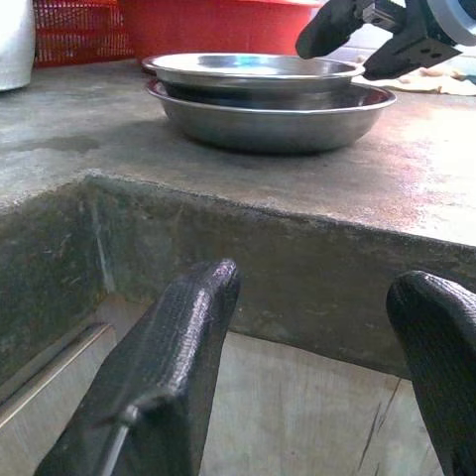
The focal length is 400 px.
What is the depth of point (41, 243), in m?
0.180
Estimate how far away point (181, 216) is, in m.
0.192
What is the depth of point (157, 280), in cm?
21.6
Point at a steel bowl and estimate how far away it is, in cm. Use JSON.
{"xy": [324, 121], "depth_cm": 22.1}
